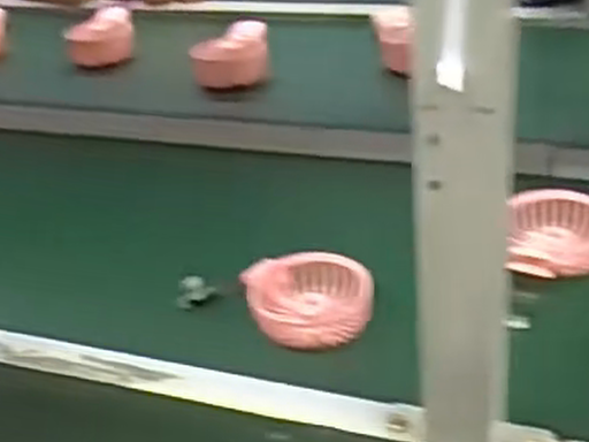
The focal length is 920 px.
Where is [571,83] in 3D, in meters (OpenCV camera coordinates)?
(0.350, -0.173, 1.198)

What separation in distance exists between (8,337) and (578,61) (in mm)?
809

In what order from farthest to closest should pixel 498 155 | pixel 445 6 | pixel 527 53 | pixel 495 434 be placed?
pixel 527 53 → pixel 495 434 → pixel 498 155 → pixel 445 6

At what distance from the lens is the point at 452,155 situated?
0.46 metres

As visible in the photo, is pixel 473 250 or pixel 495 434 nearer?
pixel 473 250

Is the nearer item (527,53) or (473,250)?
(473,250)

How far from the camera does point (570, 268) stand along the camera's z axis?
2.400 feet

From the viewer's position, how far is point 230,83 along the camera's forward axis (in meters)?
1.15

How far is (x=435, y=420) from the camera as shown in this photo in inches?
21.13

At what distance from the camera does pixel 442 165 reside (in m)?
0.46

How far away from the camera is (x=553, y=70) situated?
120.3cm

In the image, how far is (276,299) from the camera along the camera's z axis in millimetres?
702

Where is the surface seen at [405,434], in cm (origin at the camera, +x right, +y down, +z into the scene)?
(6.9, 13.3, 57.3)

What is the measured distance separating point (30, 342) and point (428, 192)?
0.37m

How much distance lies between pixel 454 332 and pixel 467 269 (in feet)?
0.12

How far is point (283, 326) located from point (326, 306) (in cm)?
3.7

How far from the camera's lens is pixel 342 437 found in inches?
22.29

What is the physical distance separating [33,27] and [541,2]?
2.304 feet

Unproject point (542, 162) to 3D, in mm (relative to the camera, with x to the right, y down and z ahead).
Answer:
(227, -53, 865)

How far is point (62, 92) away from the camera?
126.3 centimetres

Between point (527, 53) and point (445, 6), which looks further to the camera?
point (527, 53)

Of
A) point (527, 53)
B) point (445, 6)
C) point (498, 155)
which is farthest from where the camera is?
point (527, 53)

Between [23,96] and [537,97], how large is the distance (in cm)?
68.6
